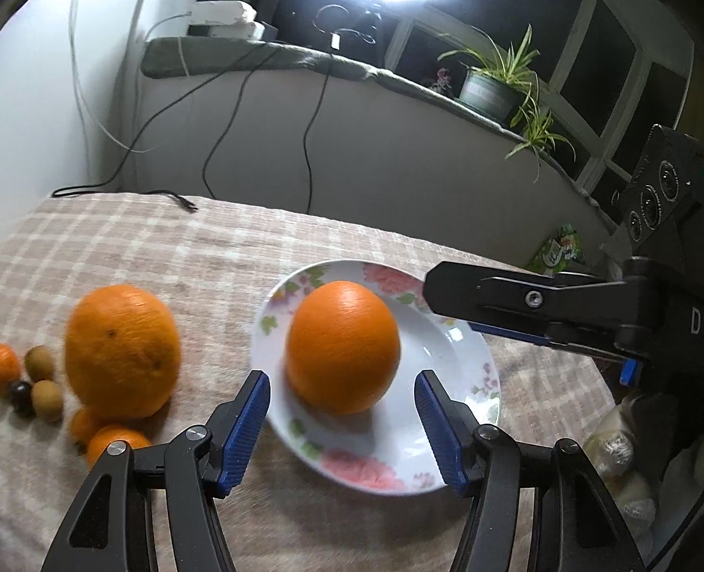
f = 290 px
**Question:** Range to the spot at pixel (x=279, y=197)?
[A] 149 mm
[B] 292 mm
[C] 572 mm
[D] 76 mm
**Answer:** [C] 572 mm

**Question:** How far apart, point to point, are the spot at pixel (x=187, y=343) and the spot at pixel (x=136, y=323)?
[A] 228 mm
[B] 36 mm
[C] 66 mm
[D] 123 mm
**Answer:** [C] 66 mm

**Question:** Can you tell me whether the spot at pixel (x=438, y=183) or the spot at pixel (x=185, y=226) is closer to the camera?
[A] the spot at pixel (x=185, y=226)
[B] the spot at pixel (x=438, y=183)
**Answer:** [A] the spot at pixel (x=185, y=226)

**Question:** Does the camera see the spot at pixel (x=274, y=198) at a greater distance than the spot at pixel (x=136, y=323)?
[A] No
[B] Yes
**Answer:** [B] Yes

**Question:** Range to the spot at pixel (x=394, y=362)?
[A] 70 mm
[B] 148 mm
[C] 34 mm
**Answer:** [B] 148 mm

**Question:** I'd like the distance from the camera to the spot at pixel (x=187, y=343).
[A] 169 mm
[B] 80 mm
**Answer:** [A] 169 mm

